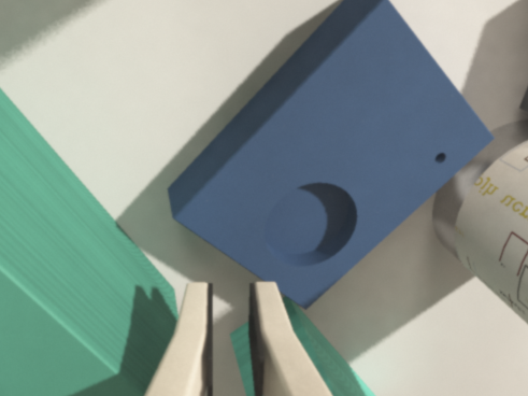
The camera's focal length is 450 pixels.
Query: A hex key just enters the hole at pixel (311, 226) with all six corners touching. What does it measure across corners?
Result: About 34 mm.
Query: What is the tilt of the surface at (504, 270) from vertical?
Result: About 0°.
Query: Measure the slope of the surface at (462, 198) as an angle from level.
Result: About 89°.
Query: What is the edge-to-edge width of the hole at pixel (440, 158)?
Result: About 4 mm.
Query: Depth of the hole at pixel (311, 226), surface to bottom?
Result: About 8 mm.
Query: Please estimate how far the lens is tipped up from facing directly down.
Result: About 33°.
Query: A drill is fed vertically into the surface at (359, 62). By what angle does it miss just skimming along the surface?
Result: About 90°.
